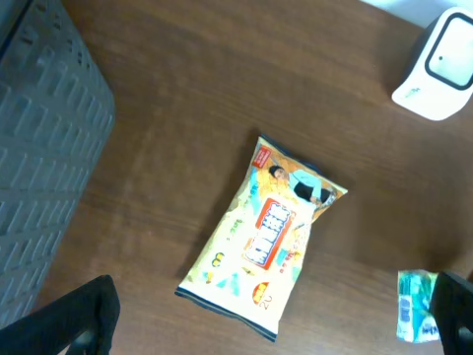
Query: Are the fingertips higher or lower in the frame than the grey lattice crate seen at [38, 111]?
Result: lower
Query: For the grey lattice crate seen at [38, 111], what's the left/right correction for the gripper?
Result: left by 6.8 in
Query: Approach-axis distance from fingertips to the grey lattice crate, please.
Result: ~6.2 in
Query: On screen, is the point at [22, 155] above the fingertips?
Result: yes
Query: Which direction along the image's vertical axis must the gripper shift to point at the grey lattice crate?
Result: up
